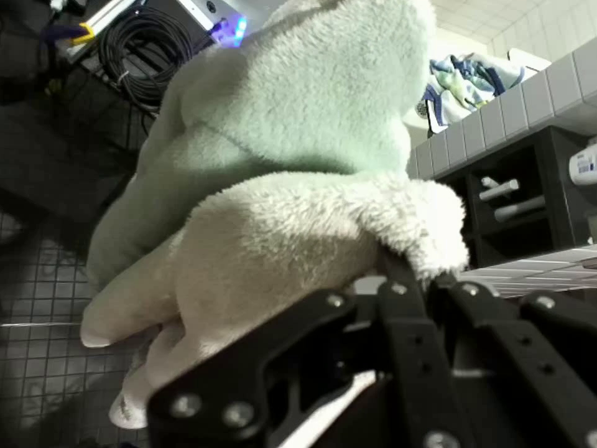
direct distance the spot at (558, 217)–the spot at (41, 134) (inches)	61.4
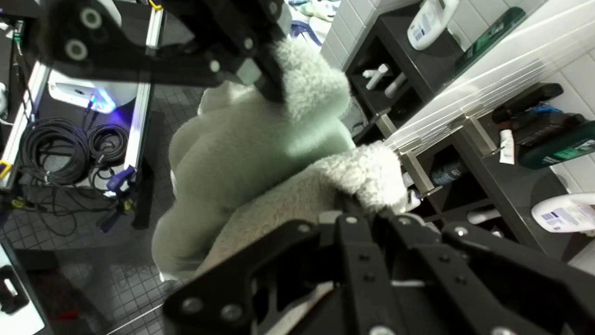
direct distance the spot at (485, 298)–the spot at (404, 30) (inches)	43.7
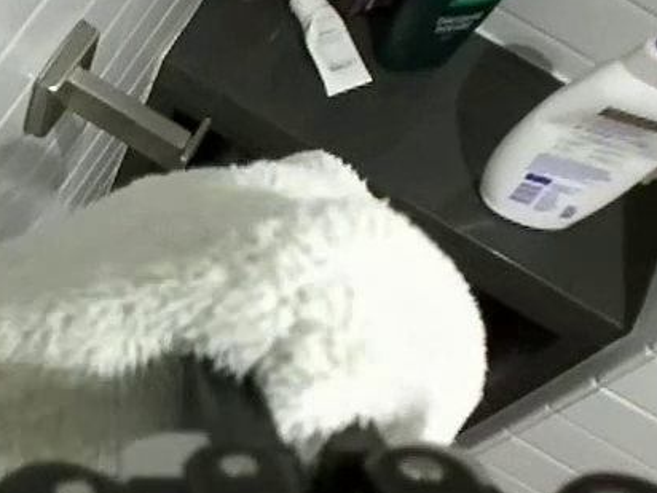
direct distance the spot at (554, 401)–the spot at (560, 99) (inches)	12.7
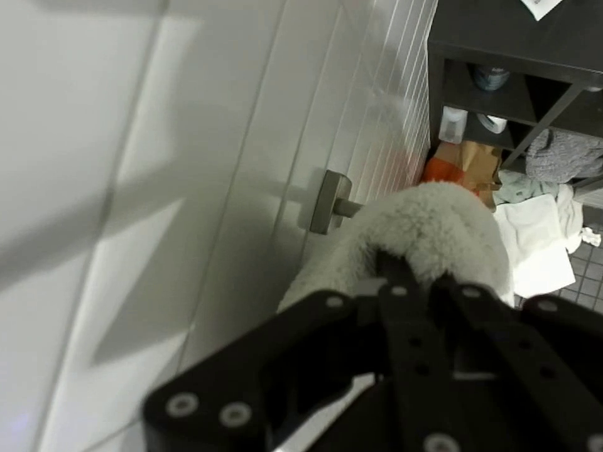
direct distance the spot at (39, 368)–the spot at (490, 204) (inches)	51.4
